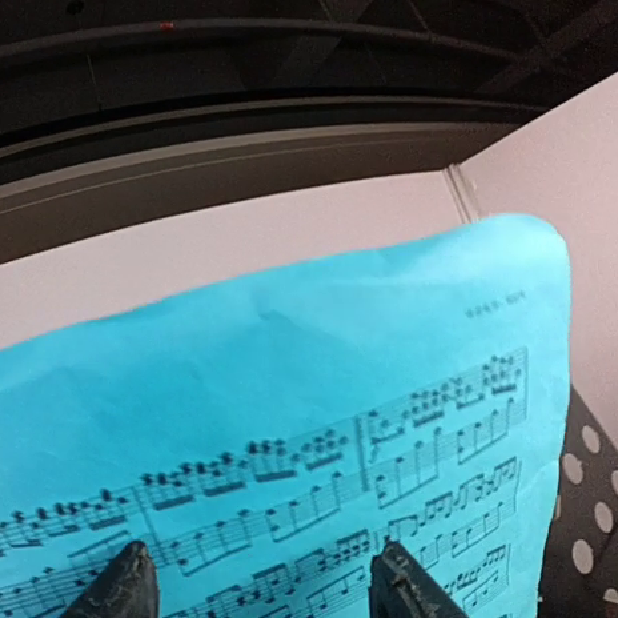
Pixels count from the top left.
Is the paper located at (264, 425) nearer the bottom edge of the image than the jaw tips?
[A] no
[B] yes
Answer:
[A] no
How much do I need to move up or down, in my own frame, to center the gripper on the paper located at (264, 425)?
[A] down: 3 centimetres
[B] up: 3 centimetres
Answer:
[B] up: 3 centimetres
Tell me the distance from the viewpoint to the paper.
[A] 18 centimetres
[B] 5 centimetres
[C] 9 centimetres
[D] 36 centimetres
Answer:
[C] 9 centimetres
